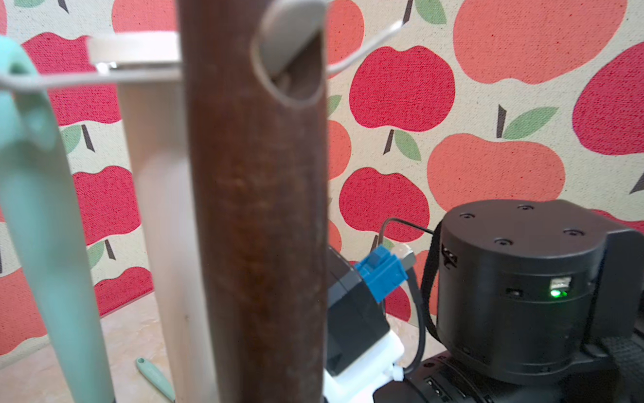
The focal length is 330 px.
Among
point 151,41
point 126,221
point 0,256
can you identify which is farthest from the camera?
point 126,221

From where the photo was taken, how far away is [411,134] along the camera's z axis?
62.7cm

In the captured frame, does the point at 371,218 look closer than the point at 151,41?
No

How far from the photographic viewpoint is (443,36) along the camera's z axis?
0.569 metres

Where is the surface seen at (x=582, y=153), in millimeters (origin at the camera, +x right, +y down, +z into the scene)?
(355, -59, 520)

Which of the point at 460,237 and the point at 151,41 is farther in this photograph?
the point at 460,237

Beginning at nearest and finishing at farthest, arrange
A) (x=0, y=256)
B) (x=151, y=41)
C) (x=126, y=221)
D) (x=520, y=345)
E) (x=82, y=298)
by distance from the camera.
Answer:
(x=151, y=41)
(x=82, y=298)
(x=520, y=345)
(x=0, y=256)
(x=126, y=221)

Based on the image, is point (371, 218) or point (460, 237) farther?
point (371, 218)

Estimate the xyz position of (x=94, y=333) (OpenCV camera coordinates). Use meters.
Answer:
(-0.072, 0.039, 0.091)

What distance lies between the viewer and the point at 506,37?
532 mm

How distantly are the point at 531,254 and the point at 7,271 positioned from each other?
0.651 metres

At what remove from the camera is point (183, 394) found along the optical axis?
93 millimetres

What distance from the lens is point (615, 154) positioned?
0.504 metres

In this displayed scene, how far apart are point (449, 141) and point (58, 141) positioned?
59.4cm

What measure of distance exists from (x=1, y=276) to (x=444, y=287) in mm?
619

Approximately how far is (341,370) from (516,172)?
547 mm

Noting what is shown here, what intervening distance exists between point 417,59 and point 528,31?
14.8 cm

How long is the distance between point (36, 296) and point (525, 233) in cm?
17.4

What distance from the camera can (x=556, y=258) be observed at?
132mm

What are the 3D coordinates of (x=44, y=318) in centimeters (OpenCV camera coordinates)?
(-8.0, 3.1, 8.1)

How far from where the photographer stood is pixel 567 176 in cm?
53.3

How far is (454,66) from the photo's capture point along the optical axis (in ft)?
1.872

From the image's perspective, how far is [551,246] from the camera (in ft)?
0.450
